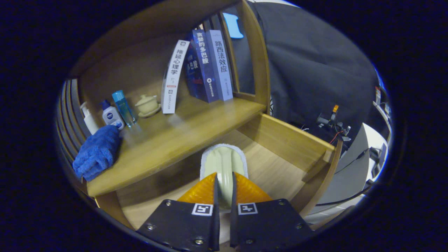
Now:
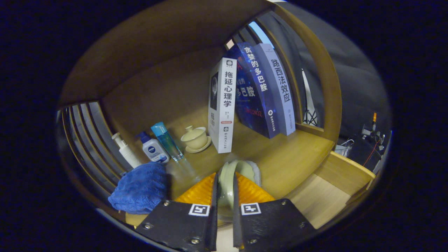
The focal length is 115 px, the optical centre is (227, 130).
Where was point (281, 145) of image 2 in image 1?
[216, 107]
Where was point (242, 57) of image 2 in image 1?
[193, 39]
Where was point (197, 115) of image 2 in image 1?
[153, 87]
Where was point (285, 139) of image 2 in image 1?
[223, 104]
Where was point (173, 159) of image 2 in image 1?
[127, 125]
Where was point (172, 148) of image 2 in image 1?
[127, 115]
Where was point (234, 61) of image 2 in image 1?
[187, 42]
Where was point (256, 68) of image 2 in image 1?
[202, 47]
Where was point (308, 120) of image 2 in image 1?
hidden
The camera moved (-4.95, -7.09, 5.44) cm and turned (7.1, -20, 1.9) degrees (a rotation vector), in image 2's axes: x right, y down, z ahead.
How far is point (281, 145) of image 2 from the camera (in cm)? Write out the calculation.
Same point in image 1: (216, 107)
Lens distortion: too large to triangulate
Depth ≈ 23.4 cm
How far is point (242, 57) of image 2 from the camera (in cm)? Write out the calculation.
Same point in image 1: (193, 39)
Lens distortion: too large to triangulate
Depth ≈ 18.7 cm
